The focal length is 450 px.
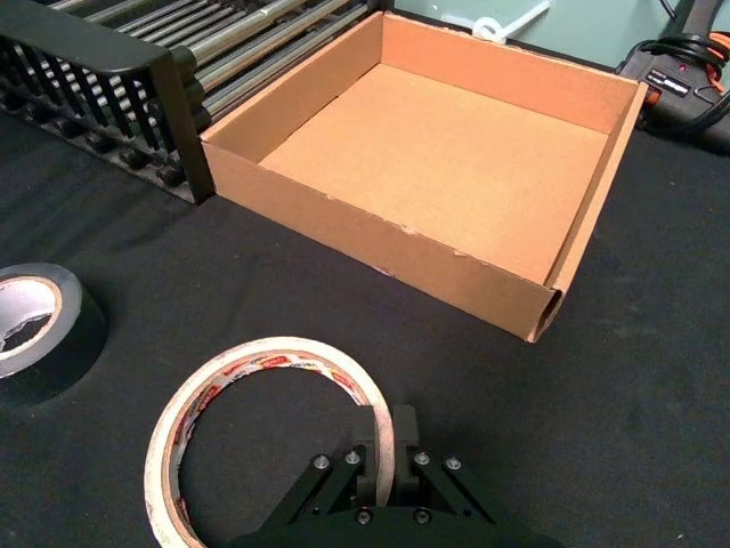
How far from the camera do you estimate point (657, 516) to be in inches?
6.43

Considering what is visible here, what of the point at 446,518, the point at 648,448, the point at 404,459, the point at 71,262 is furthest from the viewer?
the point at 71,262

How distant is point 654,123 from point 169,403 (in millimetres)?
347

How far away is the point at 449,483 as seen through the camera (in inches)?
5.65

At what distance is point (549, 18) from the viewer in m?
0.379

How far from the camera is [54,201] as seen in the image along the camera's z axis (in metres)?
0.264

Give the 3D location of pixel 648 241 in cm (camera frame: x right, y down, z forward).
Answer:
(15.7, -2.2, 25.0)

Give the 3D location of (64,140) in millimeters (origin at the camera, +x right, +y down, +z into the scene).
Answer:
(-205, -95, 301)

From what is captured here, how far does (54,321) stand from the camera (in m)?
0.184

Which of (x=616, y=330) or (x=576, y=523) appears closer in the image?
(x=576, y=523)

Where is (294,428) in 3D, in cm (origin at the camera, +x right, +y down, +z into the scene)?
(-3.0, 6.0, 18.2)

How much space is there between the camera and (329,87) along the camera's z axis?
0.320 meters

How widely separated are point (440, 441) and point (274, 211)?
0.484ft

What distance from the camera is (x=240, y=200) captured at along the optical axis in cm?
26.0

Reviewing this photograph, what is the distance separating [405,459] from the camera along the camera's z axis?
0.155 m

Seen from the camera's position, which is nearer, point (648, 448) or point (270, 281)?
point (648, 448)

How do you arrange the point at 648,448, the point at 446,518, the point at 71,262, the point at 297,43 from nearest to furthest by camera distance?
1. the point at 446,518
2. the point at 648,448
3. the point at 71,262
4. the point at 297,43

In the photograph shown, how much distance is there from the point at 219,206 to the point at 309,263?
0.071 metres

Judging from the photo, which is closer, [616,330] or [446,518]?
[446,518]

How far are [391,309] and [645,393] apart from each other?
0.384ft

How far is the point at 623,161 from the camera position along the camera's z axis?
29.5 centimetres

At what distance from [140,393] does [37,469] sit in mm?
43

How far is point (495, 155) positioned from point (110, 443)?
0.266 m
